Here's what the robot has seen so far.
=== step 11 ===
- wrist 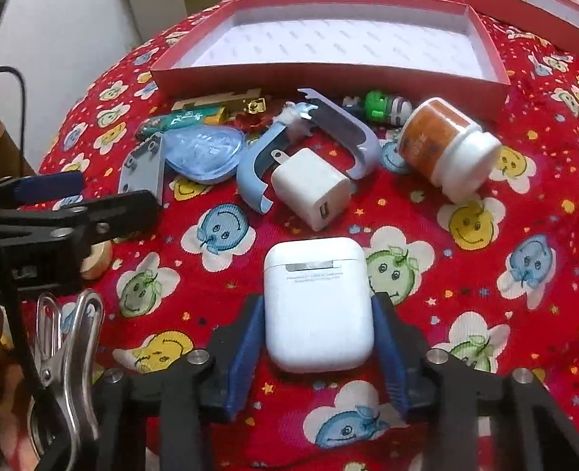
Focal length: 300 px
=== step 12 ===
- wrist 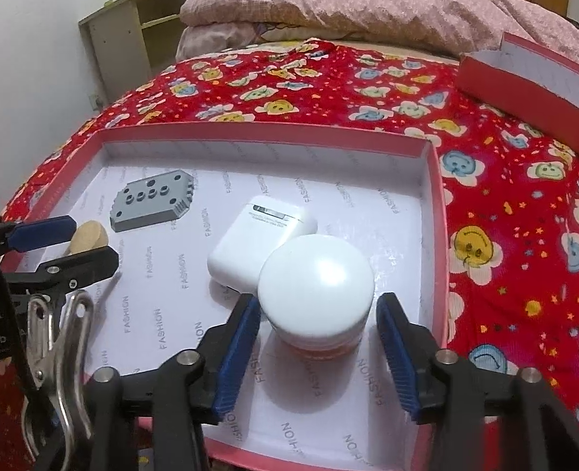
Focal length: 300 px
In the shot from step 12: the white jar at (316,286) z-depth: 98 millimetres
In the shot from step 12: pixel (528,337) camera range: 104 millimetres
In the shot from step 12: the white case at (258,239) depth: 140 millimetres
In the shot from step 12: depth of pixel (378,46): 512 millimetres
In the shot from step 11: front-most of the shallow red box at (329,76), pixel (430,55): The shallow red box at (329,76)
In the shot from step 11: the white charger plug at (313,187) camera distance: 129 millimetres
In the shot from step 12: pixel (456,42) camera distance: 445 millimetres
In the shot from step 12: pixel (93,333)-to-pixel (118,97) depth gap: 1084 millimetres
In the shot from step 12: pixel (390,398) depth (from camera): 109 millimetres
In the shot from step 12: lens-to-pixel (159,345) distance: 136 millimetres
